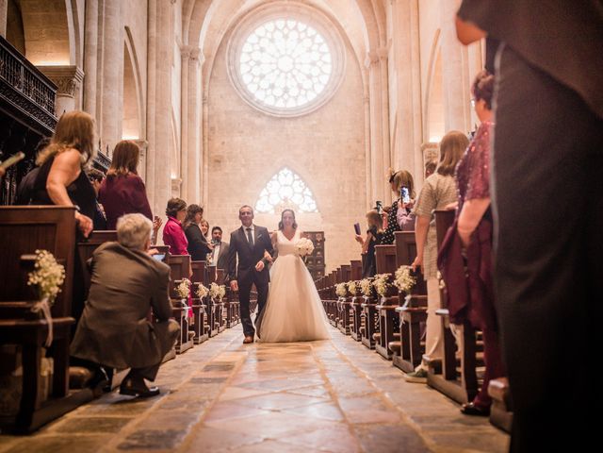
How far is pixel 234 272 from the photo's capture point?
346 inches

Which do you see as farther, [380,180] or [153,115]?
[380,180]

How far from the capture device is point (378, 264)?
639 centimetres

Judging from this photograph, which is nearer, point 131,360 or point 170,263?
point 131,360

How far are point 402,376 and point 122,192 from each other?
8.53 feet

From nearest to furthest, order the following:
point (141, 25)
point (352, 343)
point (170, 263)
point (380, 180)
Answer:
point (170, 263), point (352, 343), point (141, 25), point (380, 180)

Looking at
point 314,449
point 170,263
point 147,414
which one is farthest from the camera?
point 170,263

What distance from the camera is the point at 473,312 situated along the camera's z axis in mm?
3145

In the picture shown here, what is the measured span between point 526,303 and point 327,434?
5.25 feet

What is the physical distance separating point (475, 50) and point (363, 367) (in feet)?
28.5

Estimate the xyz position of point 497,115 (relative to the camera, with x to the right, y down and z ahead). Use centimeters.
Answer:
(50, -28, 160)

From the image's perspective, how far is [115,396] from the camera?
13.4 ft

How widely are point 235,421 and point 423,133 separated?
619 inches

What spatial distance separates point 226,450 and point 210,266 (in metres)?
7.61

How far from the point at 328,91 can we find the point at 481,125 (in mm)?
24811

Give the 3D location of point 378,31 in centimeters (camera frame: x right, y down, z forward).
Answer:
(285, -723, 2353)

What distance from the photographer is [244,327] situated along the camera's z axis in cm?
835

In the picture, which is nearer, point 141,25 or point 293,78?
point 141,25

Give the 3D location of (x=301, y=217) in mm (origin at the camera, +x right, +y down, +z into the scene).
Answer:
(20, -371, 26234)

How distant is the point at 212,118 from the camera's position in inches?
1054

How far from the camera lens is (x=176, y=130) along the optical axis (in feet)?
73.7

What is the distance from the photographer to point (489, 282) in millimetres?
2996

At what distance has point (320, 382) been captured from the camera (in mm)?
4496
